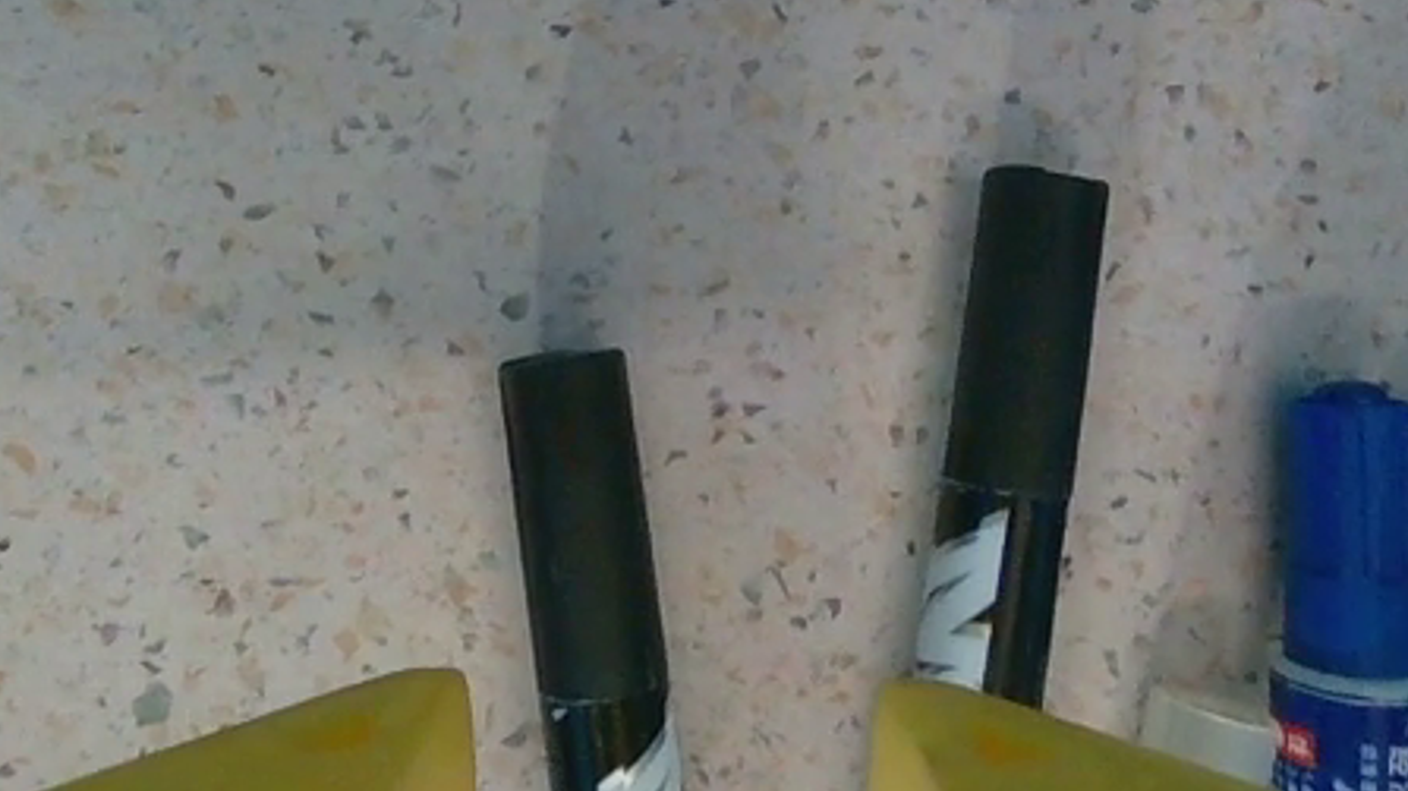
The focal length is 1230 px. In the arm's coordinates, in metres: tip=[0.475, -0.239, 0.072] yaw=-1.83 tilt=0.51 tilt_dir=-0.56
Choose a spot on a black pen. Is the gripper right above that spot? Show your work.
Black pen: pixel (590, 707)
Where the gripper would land: (607, 608)
Error right in the image ≈ -0.001 m
Error up in the image ≈ -0.011 m
Image right, in the arm's axes = (cos(yaw), sin(yaw)) = (cos(-1.83), sin(-1.83)) = (-0.256, -0.967)
Image up, in the arm's axes = (-sin(yaw), cos(yaw)) = (0.967, -0.256)
Move = error right × image right + error up × image up = -0.001 × (-0.256, -0.967) + (-0.011) × (0.967, -0.256) = (-0.010, 0.004) m
Goal = tip + move = (0.475, -0.239) + (-0.010, 0.004) = (0.465, -0.235) m
Distance to move = √((-0.010)² + 0.004²) = 0.011 m
Lined up (within 0.02 m)? 0.011 < 0.02, so yes
